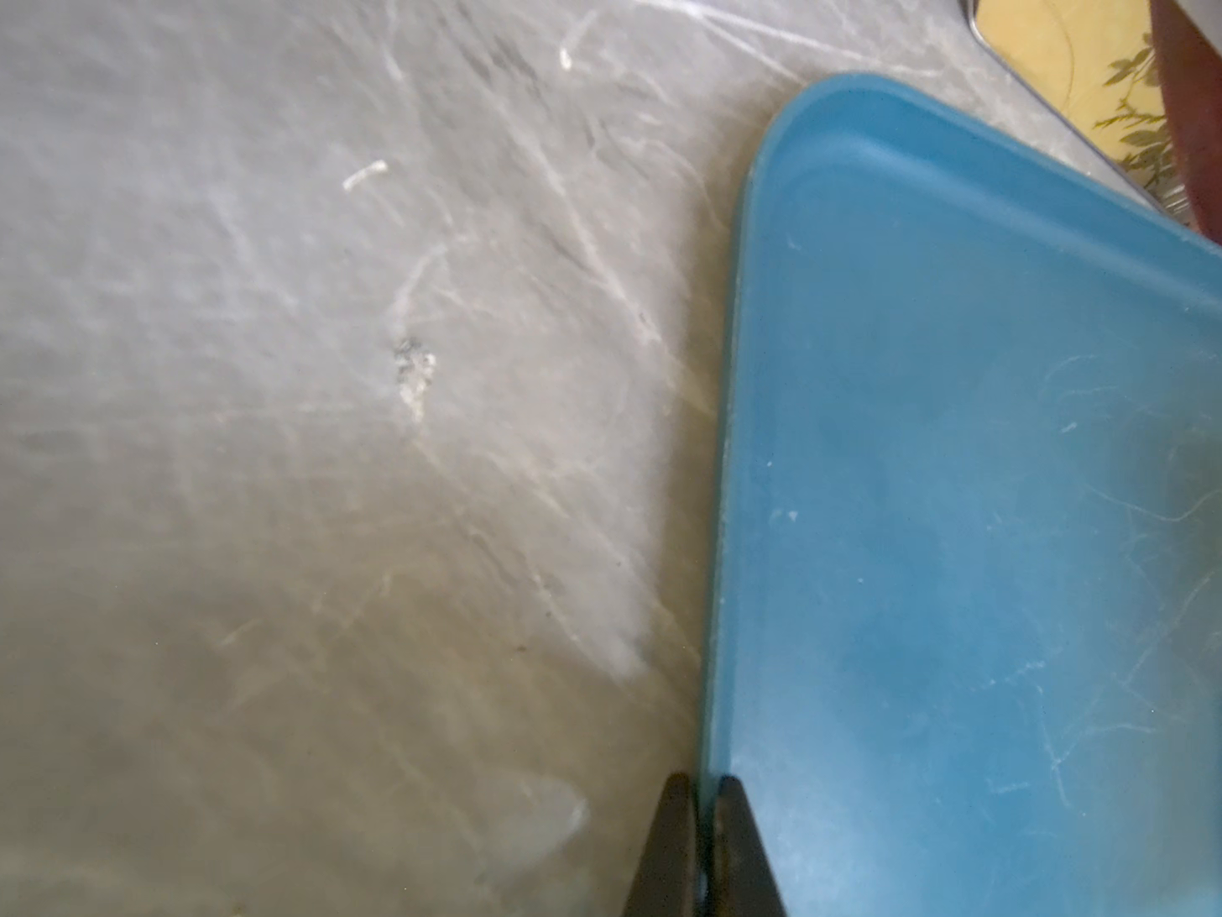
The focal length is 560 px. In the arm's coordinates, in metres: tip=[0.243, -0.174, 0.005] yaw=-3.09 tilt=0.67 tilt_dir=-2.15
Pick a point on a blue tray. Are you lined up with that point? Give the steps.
Blue tray: pixel (1088, 484)
Going straight down, the gripper lands at: (689, 801)
Offset right in the image ≈ 0.111 m
Offset up in the image ≈ 0.053 m
Image right, in the arm's axes = (cos(yaw), sin(yaw)) = (cos(-3.09), sin(-3.09)) = (-0.999, -0.052)
Image up, in the arm's axes = (-sin(yaw), cos(yaw)) = (0.052, -0.999)
Move = offset right · image right + offset up · image up = 0.111 · (-0.999, -0.052) + 0.053 · (0.052, -0.999) = (-0.108, -0.059) m
New position = tip + move = (0.243, -0.174) + (-0.108, -0.059) = (0.135, -0.233) m
Distance to move = √((-0.108)² + (-0.059)²) = 0.123 m
Lined up (within 0.02 m)? 0.123 ≥ 0.02, so no
